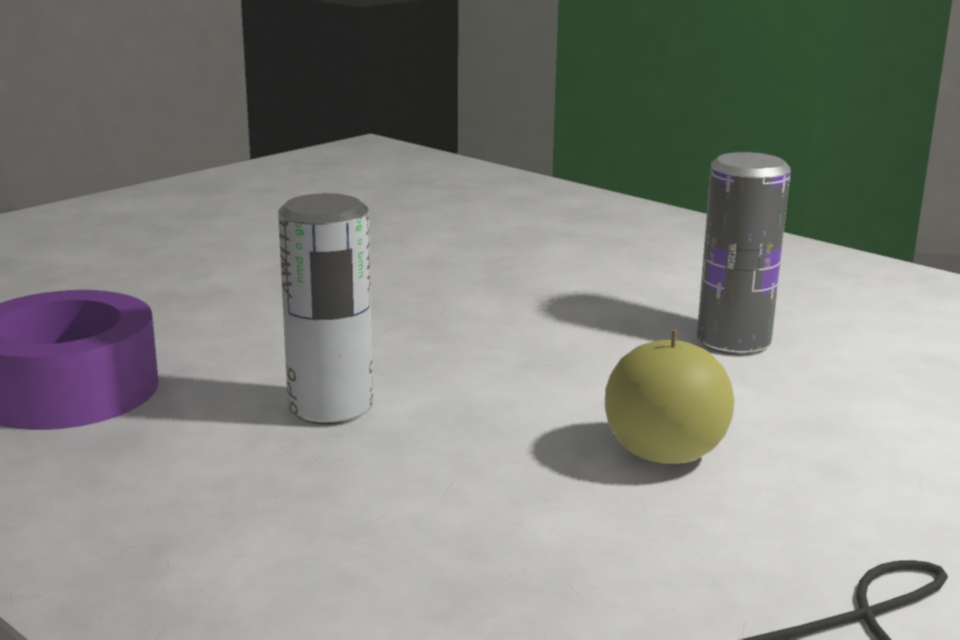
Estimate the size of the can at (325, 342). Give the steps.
Physical size ≈ 13.9 cm
Opposite edges: (322, 193), (328, 424)
Size in the image = √((328 - 322)² + (424 - 193)²) = 231 px
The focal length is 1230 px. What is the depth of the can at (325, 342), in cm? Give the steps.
Distance from the camera = focal length · physical size / size in the image = 1230 · 13.9 / 231 = 74.0 cm
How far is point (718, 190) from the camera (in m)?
0.825
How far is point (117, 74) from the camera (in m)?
3.652
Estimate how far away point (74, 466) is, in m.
0.699
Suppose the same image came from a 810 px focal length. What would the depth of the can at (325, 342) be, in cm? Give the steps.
Distance from the camera = focal length · physical size / size in the image = 810 · 13.9 / 231 = 48.7 cm
